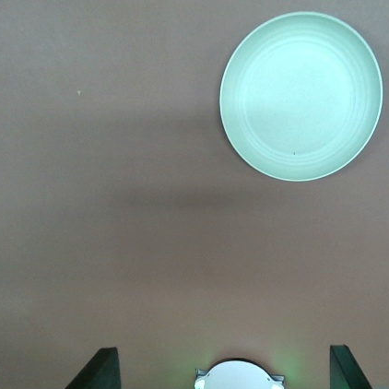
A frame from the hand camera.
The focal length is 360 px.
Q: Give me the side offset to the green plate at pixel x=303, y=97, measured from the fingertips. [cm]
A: Right: 9.2 centimetres
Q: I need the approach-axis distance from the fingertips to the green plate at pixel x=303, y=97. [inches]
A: 14.7 inches
